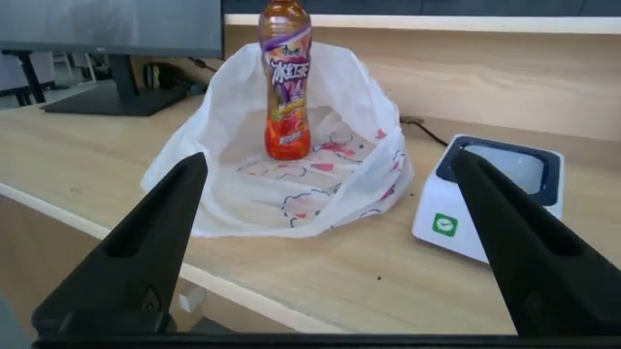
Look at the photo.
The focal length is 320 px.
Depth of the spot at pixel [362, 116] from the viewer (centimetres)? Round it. 46 cm
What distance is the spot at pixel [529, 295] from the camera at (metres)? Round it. 0.08 m
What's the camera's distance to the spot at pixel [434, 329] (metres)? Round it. 0.22 m
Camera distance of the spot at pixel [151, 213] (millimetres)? 90 mm
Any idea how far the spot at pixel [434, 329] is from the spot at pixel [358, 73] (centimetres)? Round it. 34 cm
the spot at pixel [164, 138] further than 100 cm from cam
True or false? false
